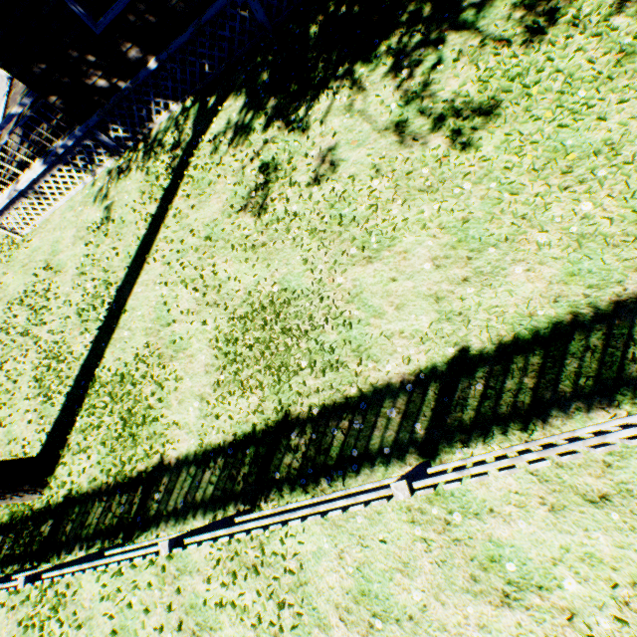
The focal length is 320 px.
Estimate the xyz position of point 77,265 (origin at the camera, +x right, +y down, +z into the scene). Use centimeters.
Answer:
(-636, -140, 839)

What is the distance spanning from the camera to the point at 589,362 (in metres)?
3.21

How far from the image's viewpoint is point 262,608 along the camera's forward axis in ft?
12.8

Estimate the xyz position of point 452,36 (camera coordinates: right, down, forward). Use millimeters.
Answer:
(2129, -4489, 5066)

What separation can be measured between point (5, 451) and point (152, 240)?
6094 millimetres

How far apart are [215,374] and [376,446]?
289 cm

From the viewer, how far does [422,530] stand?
3465 mm

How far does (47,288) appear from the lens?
8773mm

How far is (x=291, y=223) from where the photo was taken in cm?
550

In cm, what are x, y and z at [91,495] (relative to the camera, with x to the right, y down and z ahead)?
(-413, 321, 579)

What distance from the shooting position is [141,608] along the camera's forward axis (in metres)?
4.73

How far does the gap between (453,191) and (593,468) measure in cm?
351

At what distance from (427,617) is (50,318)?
995cm

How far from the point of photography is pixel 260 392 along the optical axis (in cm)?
484

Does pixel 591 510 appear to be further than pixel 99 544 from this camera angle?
No

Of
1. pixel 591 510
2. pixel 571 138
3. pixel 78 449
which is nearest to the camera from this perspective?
pixel 591 510

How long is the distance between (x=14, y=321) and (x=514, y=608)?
12.4 metres

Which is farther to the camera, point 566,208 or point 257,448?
point 257,448

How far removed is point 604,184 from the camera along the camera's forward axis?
141 inches

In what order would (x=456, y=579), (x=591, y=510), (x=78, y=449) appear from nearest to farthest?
1. (x=591, y=510)
2. (x=456, y=579)
3. (x=78, y=449)

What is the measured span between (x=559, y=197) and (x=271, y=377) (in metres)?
4.39

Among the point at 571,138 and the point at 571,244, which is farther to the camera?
the point at 571,138

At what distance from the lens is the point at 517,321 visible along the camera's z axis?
3.60 meters
